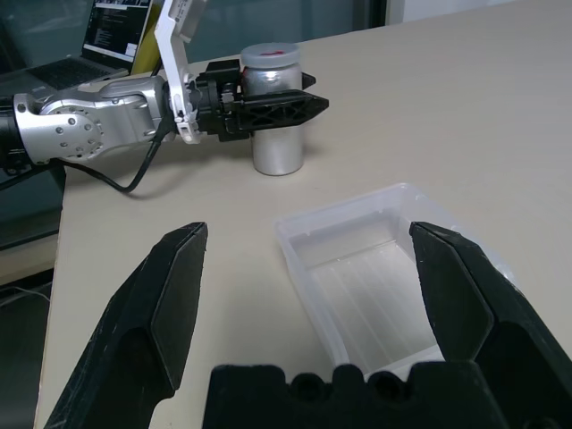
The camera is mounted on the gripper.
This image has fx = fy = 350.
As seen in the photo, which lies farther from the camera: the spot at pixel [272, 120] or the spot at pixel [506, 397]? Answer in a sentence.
Between the spot at pixel [506, 397] and the spot at pixel [272, 120], the one that lies farther from the camera is the spot at pixel [272, 120].

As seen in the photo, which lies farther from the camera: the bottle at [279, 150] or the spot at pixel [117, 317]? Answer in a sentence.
Between the spot at pixel [117, 317] and the bottle at [279, 150], the one that lies farther from the camera is the bottle at [279, 150].

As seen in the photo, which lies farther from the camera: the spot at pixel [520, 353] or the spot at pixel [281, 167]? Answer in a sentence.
Between the spot at pixel [281, 167] and the spot at pixel [520, 353], the one that lies farther from the camera is the spot at pixel [281, 167].

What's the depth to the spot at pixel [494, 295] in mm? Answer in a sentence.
In camera coordinates, the spot at pixel [494, 295] has a depth of 81 mm.

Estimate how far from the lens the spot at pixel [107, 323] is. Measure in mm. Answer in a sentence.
The spot at pixel [107, 323] lies at roughly 77 mm from the camera.

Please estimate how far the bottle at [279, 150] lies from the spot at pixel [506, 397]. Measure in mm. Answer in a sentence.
In the real scene, the bottle at [279, 150] and the spot at pixel [506, 397] are separated by 277 mm, point to point.

